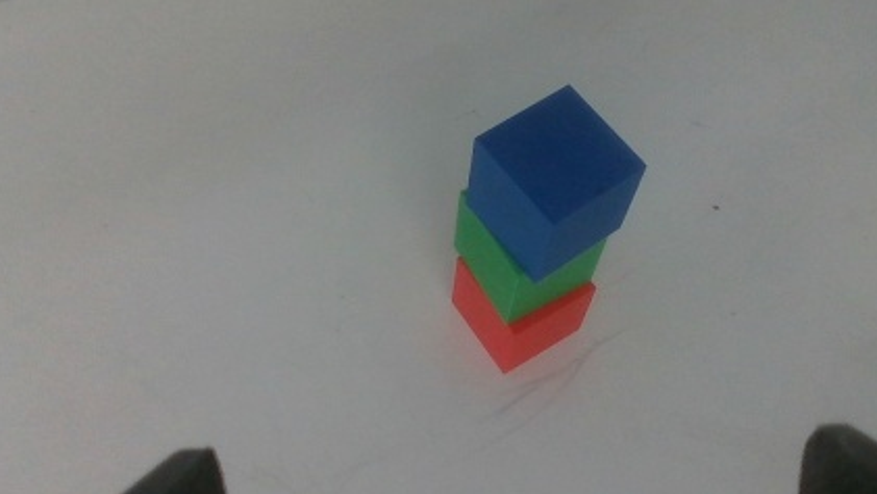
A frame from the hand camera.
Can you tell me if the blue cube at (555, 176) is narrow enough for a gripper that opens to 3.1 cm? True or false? false
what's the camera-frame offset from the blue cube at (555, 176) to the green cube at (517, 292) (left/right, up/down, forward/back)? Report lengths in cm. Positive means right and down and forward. [-1.4, 4.7, 4.6]
